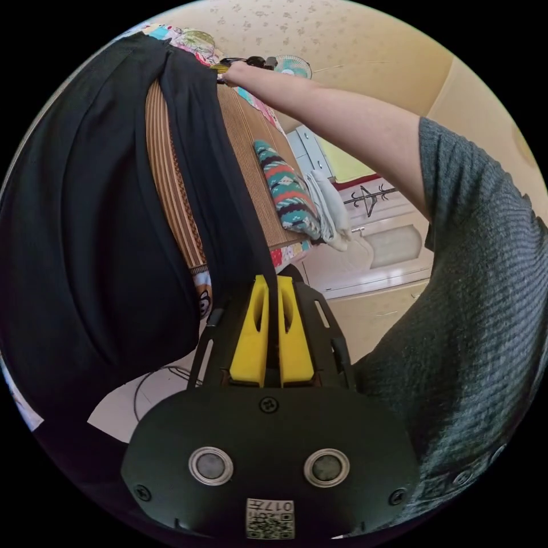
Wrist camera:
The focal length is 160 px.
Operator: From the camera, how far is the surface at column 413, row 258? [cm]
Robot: 222.9
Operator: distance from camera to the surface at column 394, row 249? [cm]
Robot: 233.4
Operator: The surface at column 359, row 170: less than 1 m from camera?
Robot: no
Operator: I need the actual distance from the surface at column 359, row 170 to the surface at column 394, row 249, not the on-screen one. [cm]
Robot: 144.4
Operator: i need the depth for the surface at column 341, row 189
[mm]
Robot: 2235
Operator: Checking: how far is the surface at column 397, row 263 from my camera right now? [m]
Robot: 2.390
